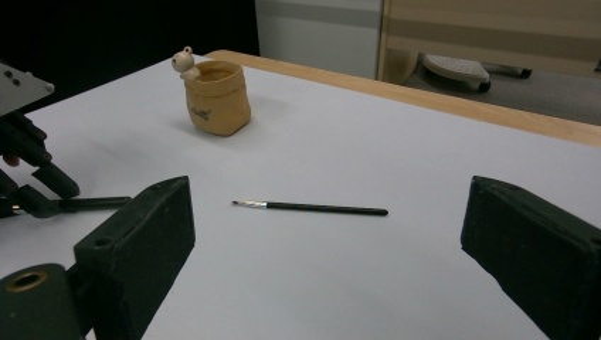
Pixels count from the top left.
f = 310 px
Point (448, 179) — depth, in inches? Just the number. 12.4
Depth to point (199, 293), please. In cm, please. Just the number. 23.5
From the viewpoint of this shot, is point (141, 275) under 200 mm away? yes
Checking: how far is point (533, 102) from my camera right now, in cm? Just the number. 161.5
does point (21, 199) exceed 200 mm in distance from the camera yes
